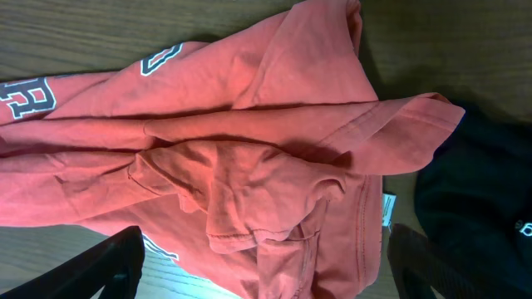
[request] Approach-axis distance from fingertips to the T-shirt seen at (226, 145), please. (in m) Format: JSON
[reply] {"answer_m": 0.138}
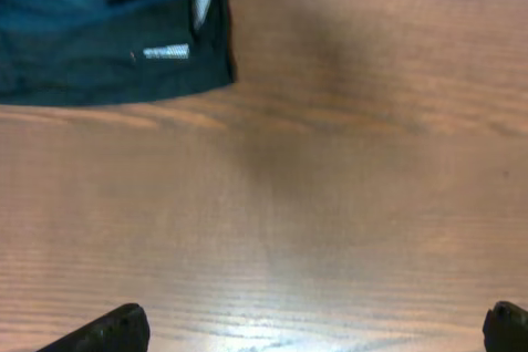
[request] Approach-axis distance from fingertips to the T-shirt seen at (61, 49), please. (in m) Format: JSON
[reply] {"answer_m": 0.234}
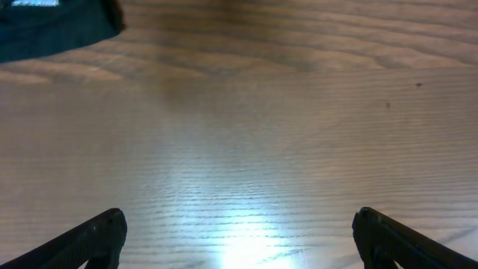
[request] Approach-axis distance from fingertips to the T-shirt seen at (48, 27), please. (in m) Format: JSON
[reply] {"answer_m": 0.138}
